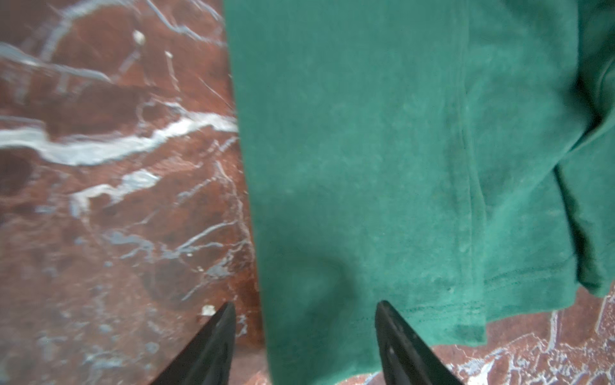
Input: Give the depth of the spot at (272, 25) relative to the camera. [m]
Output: around 0.102 m
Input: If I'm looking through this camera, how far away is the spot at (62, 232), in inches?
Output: around 3.7 in
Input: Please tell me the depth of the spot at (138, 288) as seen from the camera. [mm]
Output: around 100 mm
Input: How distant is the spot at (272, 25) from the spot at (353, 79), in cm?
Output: around 4.5 cm
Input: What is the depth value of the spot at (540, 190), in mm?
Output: around 123 mm
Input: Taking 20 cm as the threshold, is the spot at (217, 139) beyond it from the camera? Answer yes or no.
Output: no
